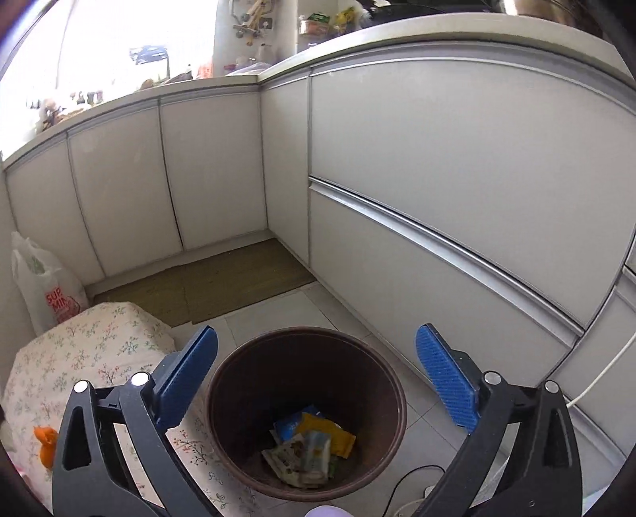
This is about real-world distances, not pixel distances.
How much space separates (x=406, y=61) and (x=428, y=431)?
76.6 centimetres

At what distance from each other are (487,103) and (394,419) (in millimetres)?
437

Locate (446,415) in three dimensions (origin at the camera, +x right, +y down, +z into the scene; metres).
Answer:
(0.320, 0.390, 0.462)

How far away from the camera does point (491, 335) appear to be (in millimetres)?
315

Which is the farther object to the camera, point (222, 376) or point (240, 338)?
point (240, 338)

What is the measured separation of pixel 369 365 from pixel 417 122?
15.34 inches

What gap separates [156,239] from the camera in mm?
851

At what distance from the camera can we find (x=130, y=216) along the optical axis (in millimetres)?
741

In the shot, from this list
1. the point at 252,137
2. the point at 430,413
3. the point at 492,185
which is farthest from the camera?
the point at 252,137

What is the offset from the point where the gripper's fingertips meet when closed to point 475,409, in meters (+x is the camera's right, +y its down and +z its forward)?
(0.048, 0.011, -0.074)

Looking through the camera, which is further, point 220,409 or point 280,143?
point 280,143

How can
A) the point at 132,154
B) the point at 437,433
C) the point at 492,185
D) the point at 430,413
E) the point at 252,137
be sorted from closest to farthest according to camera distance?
1. the point at 492,185
2. the point at 437,433
3. the point at 430,413
4. the point at 132,154
5. the point at 252,137

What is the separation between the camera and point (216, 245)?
1.038 meters

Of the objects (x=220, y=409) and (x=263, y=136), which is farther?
(x=263, y=136)

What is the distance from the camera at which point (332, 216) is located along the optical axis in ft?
2.093

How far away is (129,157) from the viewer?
64.1cm

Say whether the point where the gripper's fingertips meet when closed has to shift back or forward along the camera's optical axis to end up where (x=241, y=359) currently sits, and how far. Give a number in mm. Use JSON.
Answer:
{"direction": "forward", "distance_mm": 198}

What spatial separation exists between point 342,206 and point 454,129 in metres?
0.339

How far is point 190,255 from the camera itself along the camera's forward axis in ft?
3.227

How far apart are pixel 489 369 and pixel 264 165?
1.007 meters

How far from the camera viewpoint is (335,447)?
399mm

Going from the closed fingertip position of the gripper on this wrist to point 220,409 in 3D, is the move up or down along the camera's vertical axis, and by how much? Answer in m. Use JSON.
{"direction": "down", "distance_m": 0.167}

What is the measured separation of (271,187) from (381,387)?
0.847 metres

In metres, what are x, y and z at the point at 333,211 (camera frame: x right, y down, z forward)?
(0.039, -0.124, 0.628)

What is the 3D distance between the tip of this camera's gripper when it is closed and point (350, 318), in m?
0.674

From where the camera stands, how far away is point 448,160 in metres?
0.312

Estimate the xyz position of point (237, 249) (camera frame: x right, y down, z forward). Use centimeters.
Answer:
(-38.1, -5.0, 111.9)
